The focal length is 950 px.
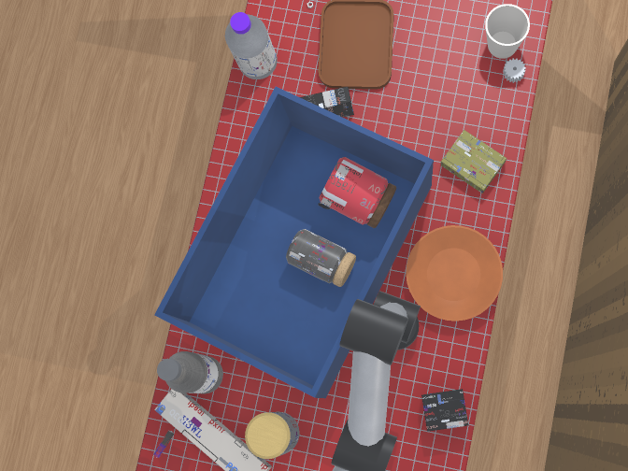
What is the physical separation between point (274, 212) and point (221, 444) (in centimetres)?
37.7

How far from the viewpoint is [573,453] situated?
1.810m

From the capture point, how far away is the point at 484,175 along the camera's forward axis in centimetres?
150.5

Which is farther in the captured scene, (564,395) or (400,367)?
(564,395)

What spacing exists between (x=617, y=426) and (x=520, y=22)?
2.156 feet

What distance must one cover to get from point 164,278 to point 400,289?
0.936 m

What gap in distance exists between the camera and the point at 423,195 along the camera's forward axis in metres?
1.487

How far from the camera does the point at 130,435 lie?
7.381ft

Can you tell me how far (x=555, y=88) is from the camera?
2.289 m

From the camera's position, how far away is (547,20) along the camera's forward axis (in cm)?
156.7

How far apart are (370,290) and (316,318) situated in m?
0.169

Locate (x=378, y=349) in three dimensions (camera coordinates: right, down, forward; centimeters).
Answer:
(6.9, 12.4, 102.8)

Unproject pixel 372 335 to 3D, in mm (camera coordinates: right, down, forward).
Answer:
(63, 109, 1026)

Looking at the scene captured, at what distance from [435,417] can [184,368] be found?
392 millimetres

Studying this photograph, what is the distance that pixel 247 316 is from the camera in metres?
1.529

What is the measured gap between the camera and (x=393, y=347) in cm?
102.3

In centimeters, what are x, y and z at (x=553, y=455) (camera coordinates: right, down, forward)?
(51.9, 47.7, 204.4)

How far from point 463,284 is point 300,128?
369 mm

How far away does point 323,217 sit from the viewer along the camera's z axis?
5.067 feet
